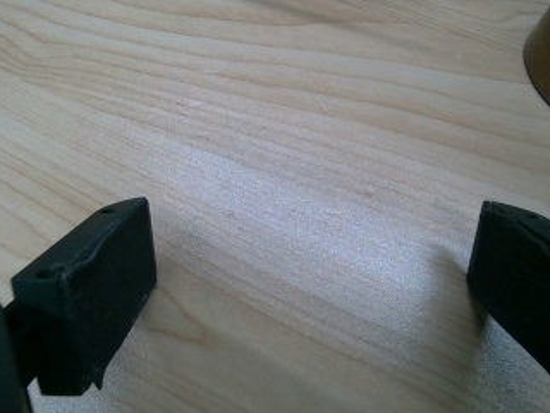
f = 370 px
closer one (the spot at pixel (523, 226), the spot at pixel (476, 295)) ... spot at pixel (523, 226)
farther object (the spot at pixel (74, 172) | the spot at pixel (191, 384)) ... spot at pixel (74, 172)
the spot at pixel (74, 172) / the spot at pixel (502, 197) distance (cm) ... 13.0
